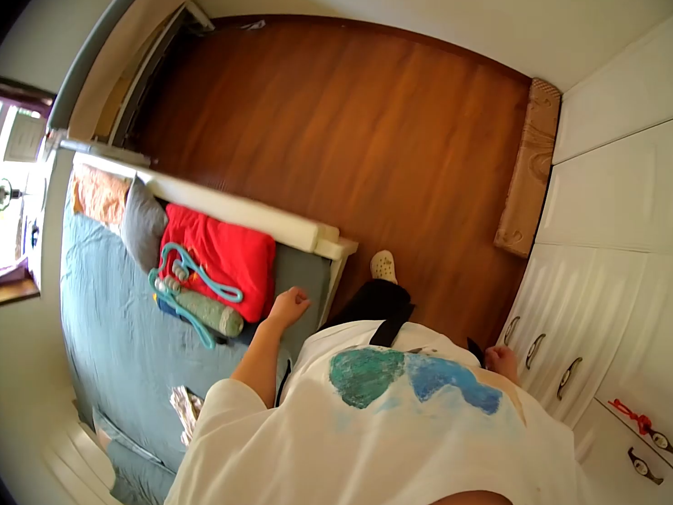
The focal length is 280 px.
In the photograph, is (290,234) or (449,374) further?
(290,234)

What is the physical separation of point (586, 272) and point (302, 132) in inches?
52.31

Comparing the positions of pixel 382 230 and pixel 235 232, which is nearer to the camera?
pixel 235 232

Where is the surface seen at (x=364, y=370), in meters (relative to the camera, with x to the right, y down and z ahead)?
(0.025, 0.111, 0.248)

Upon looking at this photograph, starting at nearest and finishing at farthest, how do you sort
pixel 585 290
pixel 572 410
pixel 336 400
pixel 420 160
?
pixel 336 400
pixel 572 410
pixel 585 290
pixel 420 160

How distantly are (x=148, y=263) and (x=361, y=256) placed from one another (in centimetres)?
89.6

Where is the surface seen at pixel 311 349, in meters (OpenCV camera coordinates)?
(-0.046, 0.165, 0.457)

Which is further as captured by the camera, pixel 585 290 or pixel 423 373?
pixel 585 290

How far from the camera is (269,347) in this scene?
45.1cm

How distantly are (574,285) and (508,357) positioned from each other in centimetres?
42.8

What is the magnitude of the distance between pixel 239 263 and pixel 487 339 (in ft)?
3.571

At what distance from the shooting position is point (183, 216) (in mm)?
809

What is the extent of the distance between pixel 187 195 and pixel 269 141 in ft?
1.989

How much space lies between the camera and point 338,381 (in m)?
0.240

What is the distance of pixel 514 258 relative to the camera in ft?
3.638

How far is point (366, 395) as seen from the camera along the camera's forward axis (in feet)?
0.720

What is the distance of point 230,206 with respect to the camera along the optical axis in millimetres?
845

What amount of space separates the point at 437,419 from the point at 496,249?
1155 mm

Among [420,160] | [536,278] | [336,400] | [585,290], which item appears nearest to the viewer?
[336,400]

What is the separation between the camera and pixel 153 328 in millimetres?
986

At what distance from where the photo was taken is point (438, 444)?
161 millimetres

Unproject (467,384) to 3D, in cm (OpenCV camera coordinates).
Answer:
(13.3, 13.8, 24.4)

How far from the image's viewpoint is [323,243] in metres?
0.812
